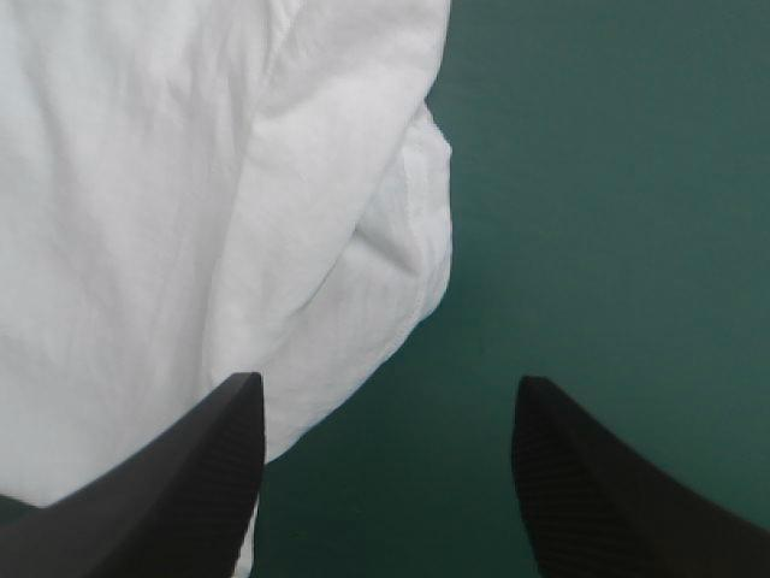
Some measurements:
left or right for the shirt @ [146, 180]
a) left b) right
a
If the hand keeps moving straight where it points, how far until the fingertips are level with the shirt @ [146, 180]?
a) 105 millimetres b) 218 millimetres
a
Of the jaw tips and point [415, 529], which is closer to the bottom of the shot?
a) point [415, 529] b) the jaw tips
a
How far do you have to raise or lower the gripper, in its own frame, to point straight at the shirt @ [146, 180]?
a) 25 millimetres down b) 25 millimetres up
b
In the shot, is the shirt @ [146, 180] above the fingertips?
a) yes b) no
a
